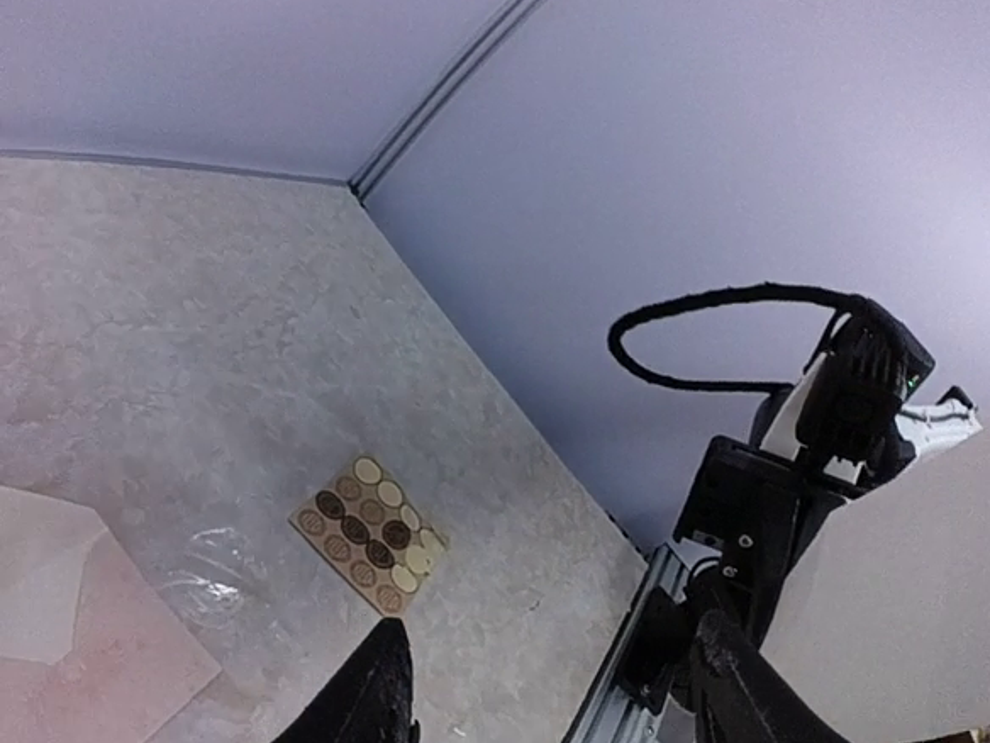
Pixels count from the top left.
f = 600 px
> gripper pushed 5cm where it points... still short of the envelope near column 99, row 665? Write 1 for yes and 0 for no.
1
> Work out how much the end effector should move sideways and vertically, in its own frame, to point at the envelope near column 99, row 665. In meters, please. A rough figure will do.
left by 0.25, then down by 0.17
